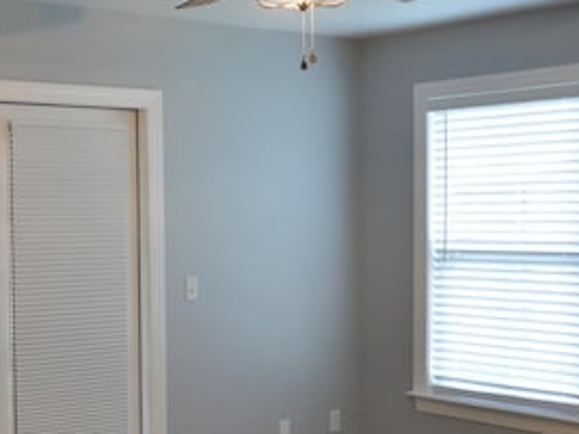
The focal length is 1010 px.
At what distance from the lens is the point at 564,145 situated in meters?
4.98

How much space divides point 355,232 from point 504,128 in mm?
1089

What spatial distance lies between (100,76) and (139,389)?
5.03 feet

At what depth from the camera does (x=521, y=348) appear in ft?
16.8

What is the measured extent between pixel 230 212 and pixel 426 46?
4.50 feet

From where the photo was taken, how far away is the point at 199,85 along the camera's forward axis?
5136 millimetres

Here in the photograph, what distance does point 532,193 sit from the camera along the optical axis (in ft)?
16.7

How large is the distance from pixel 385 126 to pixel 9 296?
238cm

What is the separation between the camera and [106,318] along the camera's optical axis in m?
4.81

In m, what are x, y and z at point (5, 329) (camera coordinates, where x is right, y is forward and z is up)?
(-1.28, 4.46, -0.51)

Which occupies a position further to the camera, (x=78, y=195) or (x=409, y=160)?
(x=409, y=160)

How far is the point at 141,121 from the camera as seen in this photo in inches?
194

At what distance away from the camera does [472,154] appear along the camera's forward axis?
17.6ft

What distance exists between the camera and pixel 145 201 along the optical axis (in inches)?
193

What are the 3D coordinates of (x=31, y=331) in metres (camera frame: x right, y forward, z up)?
(-1.18, 4.54, -0.53)

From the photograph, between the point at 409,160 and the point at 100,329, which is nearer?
the point at 100,329

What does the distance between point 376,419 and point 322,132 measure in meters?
1.64

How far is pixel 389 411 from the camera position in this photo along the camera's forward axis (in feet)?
18.8

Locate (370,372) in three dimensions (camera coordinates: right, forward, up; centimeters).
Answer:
(45, 584, -89)

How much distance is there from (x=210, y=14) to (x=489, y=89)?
4.70ft

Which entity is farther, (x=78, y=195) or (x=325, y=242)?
(x=325, y=242)
